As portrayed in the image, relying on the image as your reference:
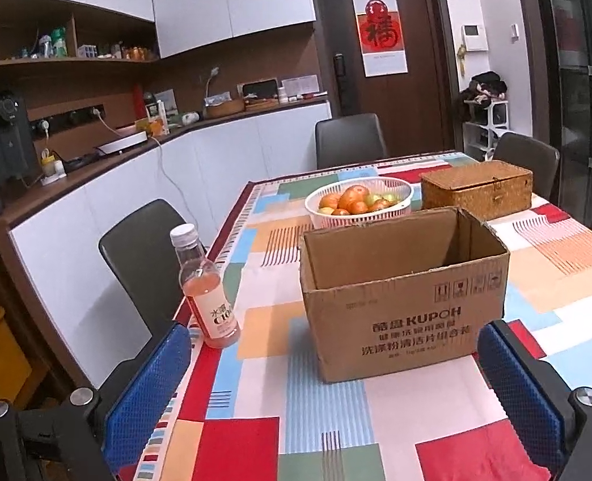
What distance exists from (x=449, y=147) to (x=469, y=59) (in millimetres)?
717

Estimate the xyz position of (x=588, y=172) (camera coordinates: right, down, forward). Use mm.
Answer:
(1600, -363, 1392)

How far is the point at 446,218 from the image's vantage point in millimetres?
462

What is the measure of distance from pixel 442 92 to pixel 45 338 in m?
2.82

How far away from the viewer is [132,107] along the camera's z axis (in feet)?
6.98

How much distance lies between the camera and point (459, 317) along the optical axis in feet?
1.19

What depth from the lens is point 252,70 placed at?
2.20 m

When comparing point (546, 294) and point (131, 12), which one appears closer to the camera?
point (546, 294)

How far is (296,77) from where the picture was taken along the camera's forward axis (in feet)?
7.20

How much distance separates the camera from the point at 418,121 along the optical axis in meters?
2.49

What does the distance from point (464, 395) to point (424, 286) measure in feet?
0.49

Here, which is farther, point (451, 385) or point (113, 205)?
point (113, 205)

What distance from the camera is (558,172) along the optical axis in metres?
1.69

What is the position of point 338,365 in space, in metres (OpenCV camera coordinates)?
(0.049, 0.150, 0.399)

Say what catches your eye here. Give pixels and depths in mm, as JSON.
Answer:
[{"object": "pink drink bottle", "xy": [206, 290], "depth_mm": 490}, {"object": "brown cardboard box", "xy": [404, 292], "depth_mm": 347}]

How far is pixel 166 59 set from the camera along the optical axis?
2.02 meters

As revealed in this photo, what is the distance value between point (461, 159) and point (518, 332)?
944mm

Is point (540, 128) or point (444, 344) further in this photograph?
point (540, 128)
